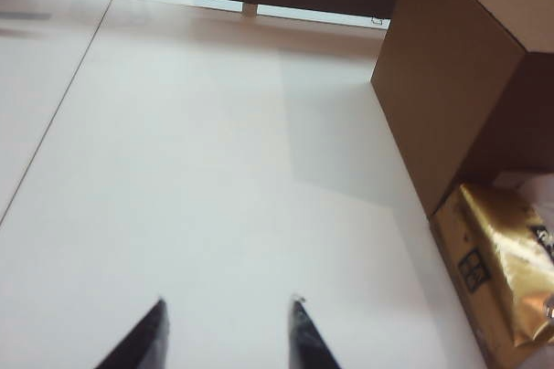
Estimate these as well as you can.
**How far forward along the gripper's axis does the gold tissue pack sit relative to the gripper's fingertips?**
167 mm.

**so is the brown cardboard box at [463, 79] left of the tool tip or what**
Nope.

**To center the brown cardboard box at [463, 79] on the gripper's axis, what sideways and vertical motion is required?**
165 mm right and 34 mm down.

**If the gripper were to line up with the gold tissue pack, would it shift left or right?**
Right.

